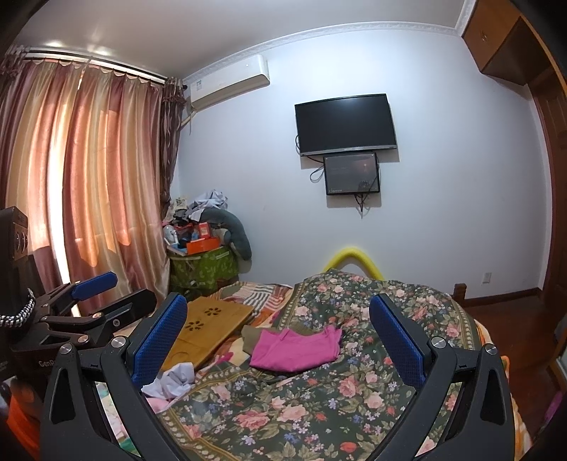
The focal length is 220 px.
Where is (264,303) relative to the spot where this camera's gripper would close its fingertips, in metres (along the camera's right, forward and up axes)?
(-0.065, 0.974, -0.319)

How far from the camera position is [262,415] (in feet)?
1.041

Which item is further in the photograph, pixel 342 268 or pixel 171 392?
pixel 342 268

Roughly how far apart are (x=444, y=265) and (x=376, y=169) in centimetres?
91.5

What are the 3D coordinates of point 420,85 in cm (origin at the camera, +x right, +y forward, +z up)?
(111.6, 112.4, 116.5)

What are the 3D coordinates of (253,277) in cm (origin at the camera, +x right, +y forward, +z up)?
(-22.1, 199.1, -38.4)

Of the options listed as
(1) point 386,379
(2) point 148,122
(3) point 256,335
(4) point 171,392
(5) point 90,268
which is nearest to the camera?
(1) point 386,379

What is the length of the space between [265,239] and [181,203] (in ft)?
3.049

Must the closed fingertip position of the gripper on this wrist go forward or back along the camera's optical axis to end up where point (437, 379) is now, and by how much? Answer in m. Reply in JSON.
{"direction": "back", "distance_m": 0.084}

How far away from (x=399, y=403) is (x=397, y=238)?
135.6cm

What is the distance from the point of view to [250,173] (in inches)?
71.78

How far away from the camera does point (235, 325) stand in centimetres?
81.7

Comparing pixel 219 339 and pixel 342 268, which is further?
pixel 342 268

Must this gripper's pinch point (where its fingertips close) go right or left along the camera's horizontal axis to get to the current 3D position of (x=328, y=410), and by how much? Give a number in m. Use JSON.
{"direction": "right", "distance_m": 0.098}

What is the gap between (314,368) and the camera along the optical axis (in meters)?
0.476

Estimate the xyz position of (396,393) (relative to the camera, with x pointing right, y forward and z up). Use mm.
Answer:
(256, 325, -340)

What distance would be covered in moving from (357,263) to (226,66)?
222.3 centimetres

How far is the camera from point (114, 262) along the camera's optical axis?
1.318 metres

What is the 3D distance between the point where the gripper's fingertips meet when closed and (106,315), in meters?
0.117

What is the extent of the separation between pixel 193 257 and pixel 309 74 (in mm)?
1773

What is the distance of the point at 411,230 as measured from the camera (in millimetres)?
1398

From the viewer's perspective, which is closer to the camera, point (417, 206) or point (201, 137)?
point (417, 206)

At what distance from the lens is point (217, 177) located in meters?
1.957

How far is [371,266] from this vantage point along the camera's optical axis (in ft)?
5.043

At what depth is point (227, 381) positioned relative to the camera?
0.475 metres

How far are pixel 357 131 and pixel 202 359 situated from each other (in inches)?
62.85

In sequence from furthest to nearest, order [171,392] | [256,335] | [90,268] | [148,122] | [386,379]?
[148,122] → [90,268] → [256,335] → [171,392] → [386,379]
